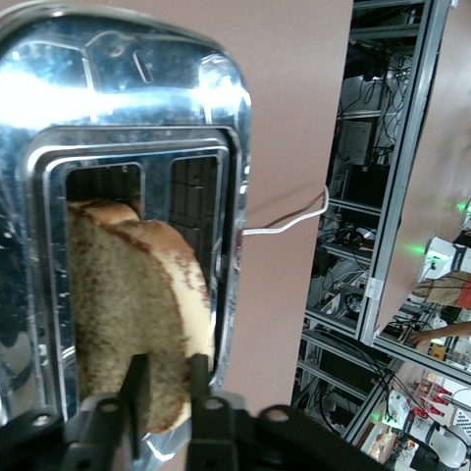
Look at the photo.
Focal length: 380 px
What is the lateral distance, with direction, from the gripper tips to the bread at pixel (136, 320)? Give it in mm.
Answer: About 12 mm left, I think.
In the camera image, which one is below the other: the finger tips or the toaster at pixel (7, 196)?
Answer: The finger tips appear below the toaster at pixel (7, 196) in the camera image.
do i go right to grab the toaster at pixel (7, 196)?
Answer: no
